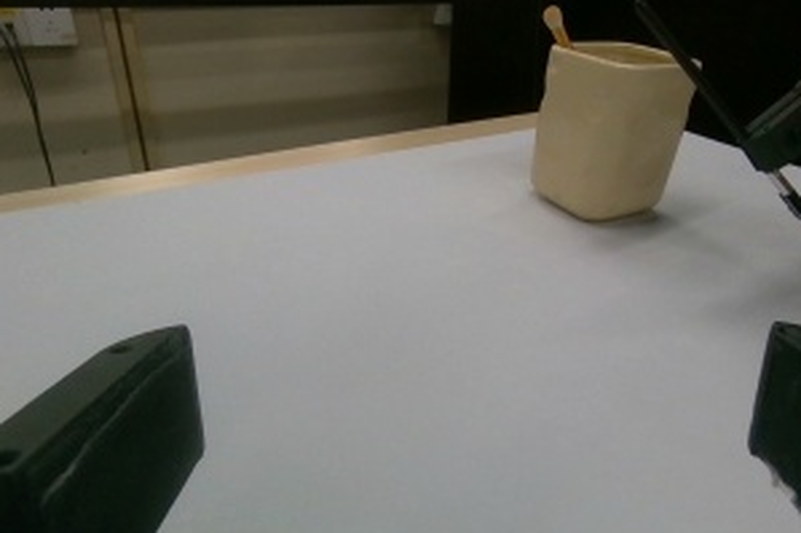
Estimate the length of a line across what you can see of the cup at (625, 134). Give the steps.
Physical size ≈ 9.7 cm
Endpoints: (541, 118), (677, 144)
Apparent size = √((677 - 541)² + (144 - 118)²) = 138 px
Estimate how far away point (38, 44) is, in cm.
118.0
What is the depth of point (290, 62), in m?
1.551
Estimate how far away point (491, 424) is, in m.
0.246
